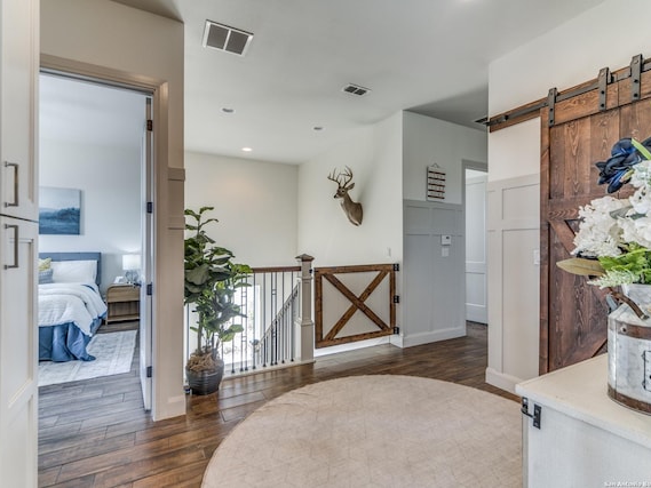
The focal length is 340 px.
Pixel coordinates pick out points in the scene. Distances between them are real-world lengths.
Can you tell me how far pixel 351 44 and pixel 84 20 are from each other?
6.12ft

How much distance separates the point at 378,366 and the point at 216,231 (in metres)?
4.18

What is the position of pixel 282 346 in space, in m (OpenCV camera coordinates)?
(-0.66, 1.59, 5.23)

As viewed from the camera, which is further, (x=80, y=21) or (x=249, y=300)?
(x=249, y=300)

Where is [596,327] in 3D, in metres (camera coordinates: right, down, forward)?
(1.81, 0.56, 2.19)

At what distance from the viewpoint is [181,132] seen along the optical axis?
256cm

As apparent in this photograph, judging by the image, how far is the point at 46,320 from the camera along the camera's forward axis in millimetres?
3637

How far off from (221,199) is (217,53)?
372cm

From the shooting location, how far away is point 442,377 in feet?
10.5

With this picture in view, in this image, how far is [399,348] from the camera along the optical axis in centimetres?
413

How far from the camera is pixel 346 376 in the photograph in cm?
325

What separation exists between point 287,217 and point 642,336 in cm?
655

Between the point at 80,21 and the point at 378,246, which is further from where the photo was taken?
the point at 378,246

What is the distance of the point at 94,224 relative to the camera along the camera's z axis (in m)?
5.92

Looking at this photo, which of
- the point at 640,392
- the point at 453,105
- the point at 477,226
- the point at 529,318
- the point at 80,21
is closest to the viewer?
the point at 640,392

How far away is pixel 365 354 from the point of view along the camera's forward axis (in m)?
3.91

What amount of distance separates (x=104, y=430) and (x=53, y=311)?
2019 mm

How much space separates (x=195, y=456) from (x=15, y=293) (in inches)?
56.5

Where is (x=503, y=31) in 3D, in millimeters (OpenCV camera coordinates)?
(1381, -1642, 2556)

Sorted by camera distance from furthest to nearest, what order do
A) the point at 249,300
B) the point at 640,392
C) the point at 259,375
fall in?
1. the point at 249,300
2. the point at 259,375
3. the point at 640,392

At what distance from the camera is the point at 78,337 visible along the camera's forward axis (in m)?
3.70

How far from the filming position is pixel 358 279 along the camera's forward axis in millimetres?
4144

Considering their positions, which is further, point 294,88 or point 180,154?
point 294,88
